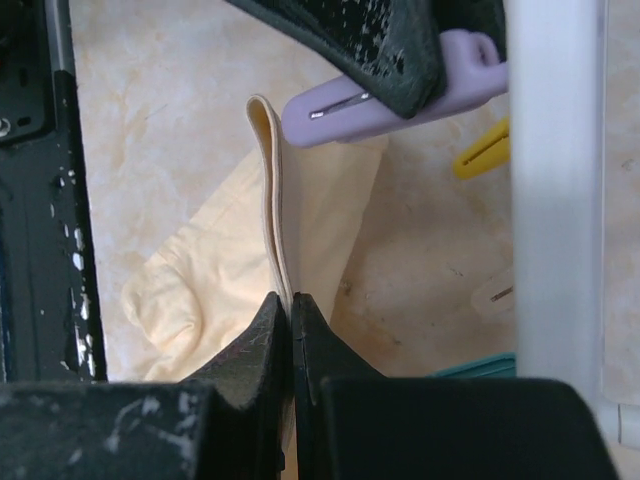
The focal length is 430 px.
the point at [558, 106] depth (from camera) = 7.4 centimeters
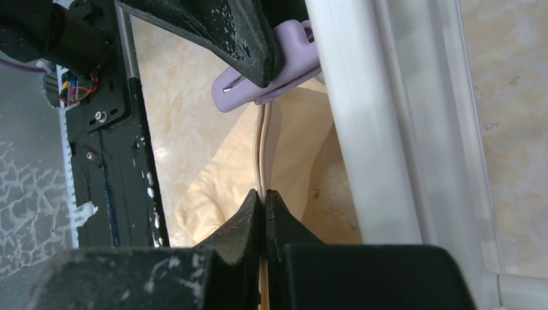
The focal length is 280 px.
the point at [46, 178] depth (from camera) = 36.1 centimeters
